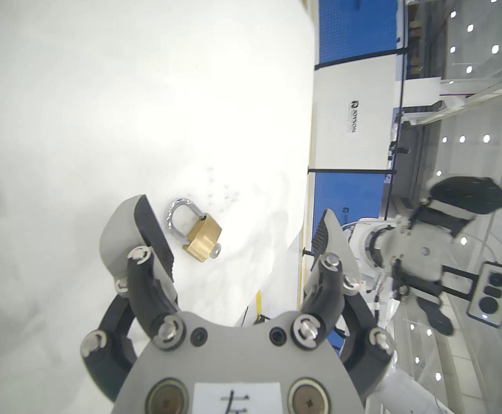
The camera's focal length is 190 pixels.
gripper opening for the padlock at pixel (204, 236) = 3.8cm
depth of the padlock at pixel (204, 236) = 19.7cm
